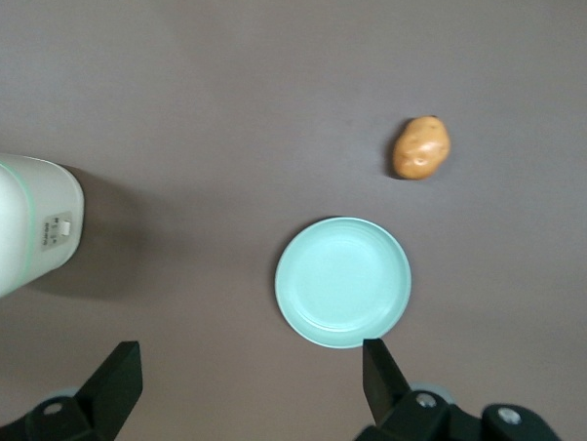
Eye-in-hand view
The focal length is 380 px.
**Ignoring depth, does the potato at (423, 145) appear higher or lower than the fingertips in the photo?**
higher

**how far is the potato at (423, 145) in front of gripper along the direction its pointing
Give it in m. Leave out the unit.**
0.363

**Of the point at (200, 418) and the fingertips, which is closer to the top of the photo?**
the fingertips

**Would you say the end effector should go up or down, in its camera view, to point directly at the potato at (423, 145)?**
up

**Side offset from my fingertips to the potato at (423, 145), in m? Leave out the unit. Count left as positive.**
-0.201

